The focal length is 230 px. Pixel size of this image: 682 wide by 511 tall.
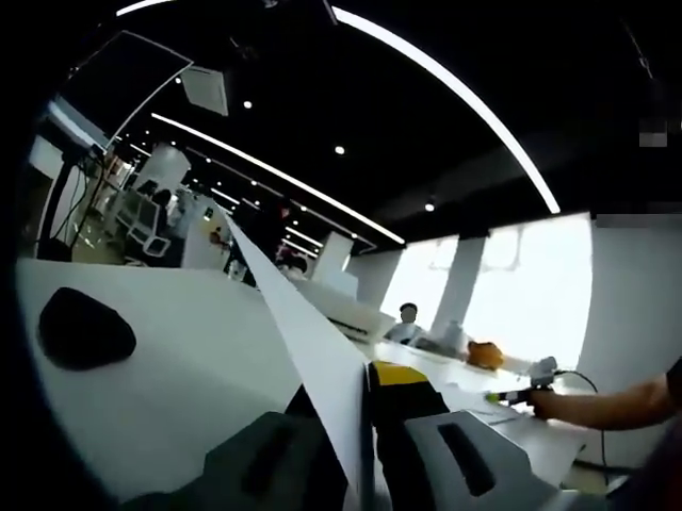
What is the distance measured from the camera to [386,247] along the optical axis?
6.037 metres

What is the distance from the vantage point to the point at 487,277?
2806 millimetres

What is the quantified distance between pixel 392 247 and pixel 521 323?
13.039 ft

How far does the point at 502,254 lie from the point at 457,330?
4.255 feet

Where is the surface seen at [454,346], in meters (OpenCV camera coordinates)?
(1.049, 1.011, 2.231)

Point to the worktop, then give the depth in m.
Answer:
[192,362], 0.156 m

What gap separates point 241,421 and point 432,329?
353.3cm

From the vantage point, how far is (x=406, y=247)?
16.861 ft

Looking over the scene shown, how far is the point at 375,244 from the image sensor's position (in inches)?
241.78

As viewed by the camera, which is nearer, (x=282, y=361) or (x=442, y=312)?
(x=282, y=361)

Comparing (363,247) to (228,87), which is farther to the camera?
(363,247)

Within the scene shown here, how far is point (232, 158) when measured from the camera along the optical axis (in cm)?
419.6

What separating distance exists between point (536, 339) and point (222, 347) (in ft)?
8.831

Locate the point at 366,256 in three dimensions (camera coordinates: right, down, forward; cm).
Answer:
(15.5, -1.7, 700.6)

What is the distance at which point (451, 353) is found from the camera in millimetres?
2226

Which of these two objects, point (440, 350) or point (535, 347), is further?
point (440, 350)

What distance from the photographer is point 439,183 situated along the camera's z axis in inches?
114.87

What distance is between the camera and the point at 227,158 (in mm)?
4248
